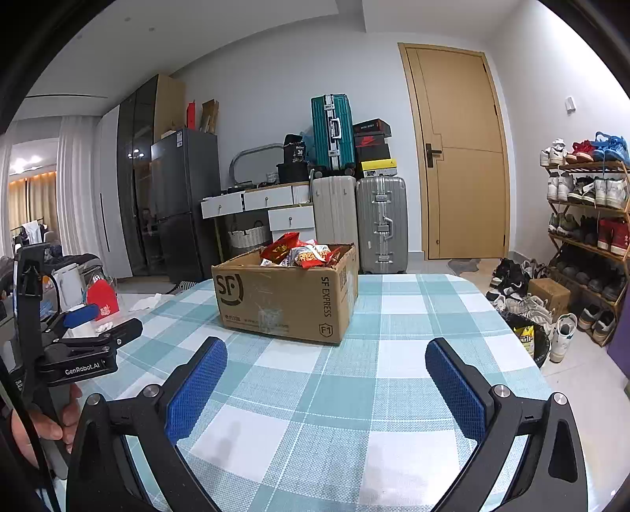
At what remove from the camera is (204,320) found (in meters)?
0.424

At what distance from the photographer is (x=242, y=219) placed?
2.209 meters

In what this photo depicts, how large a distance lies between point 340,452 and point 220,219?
7.899 feet

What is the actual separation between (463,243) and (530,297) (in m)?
1.451

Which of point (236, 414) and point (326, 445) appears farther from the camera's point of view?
point (236, 414)

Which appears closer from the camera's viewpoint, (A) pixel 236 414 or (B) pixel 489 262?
(A) pixel 236 414

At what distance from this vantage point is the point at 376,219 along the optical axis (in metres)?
1.805

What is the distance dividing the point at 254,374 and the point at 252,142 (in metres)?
2.693

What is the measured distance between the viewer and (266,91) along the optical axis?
6.973ft

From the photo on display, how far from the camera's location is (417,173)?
2273mm

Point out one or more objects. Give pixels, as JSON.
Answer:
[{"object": "shoe rack", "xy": [587, 221]}]

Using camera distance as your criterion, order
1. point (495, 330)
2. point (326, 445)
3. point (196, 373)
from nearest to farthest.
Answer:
1. point (196, 373)
2. point (326, 445)
3. point (495, 330)

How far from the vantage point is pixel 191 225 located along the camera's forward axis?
6.909ft

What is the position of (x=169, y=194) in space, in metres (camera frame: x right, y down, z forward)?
(-1.652, -0.826, 2.073)

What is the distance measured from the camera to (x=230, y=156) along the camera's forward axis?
2416 mm

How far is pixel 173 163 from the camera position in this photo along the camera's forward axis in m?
1.942

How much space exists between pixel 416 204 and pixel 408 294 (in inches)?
86.07

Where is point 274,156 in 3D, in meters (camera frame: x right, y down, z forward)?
(-0.539, -1.225, 2.291)
